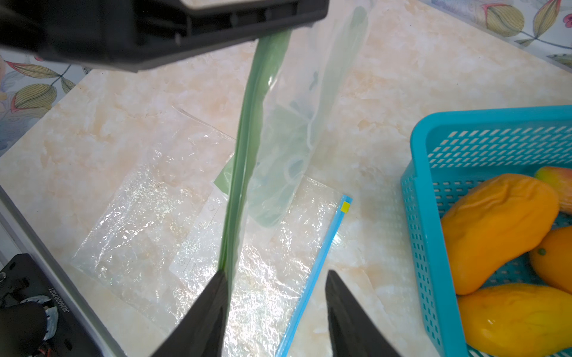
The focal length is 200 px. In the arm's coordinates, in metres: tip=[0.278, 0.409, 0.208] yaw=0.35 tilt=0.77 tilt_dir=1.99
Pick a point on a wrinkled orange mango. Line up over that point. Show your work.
Wrinkled orange mango: pixel (495, 225)
Going straight down, the gripper lands at: (290, 255)
Offset right in the image ≈ 0.211 m
Offset up in the image ≈ 0.034 m
Image right, in the arm's axes = (cos(yaw), sin(yaw)) = (cos(0.35), sin(0.35)) = (0.939, 0.343)
Image up, in the arm's axes = (-sin(yaw), cos(yaw)) = (-0.343, 0.939)
Move = offset right × image right + offset up × image up = 0.211 × (0.939, 0.343) + 0.034 × (-0.343, 0.939) = (0.186, 0.104) m
Goal = tip + move = (0.278, 0.409) + (0.186, 0.104) = (0.464, 0.513) m
Length of the move = √(0.186² + 0.104²) = 0.213 m
Lined up before moving (within 0.02 m)? 0.213 ≥ 0.02, so no
